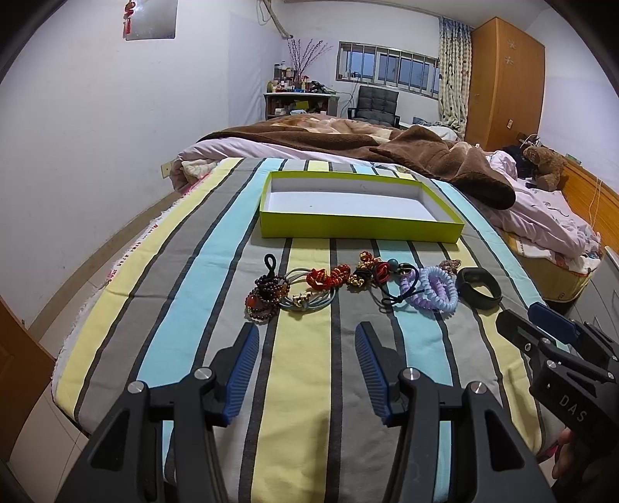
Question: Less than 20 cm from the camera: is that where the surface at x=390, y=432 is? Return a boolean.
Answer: True

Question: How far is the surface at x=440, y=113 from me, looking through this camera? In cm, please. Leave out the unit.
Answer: 192.2

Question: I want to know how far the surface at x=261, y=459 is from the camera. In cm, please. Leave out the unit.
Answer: 10.8

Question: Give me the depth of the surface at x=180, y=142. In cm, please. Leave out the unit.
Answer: 128.5

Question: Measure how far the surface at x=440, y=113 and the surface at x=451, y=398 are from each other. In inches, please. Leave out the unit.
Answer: 115.7

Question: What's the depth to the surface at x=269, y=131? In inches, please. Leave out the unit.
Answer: 31.9

